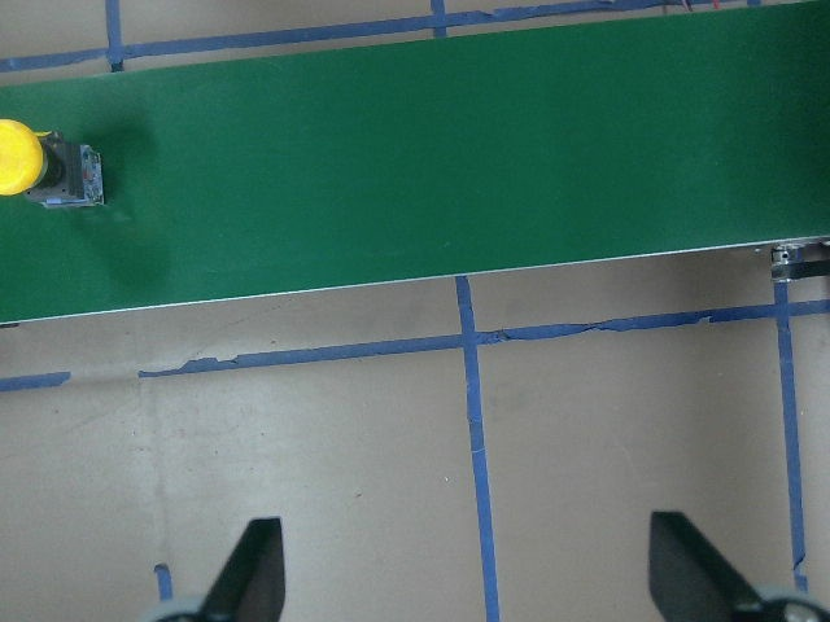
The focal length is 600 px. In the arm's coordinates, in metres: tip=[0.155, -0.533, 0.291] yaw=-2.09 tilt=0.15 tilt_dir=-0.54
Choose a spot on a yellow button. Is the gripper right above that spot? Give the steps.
Yellow button: at (20, 160)
Spot straight below the gripper: (434, 403)
Error right in the picture ~ -0.213 m
Error up in the picture ~ 0.145 m
Picture right, in the arm's axes = (cos(yaw), sin(yaw)) = (cos(-2.09), sin(-2.09)) = (-0.496, -0.868)
Picture up, in the arm's axes = (-sin(yaw), cos(yaw)) = (0.868, -0.496)
Move = error right * picture right + error up * picture up = -0.213 * (-0.496, -0.868) + 0.145 * (0.868, -0.496) = (0.232, 0.113) m
Goal = tip + move = (0.155, -0.533) + (0.232, 0.113) = (0.387, -0.420) m
Length of the move = sqrt(0.232**2 + 0.113**2) = 0.258 m
Lined up (within 0.02 m)? 0.258 >= 0.02, so no
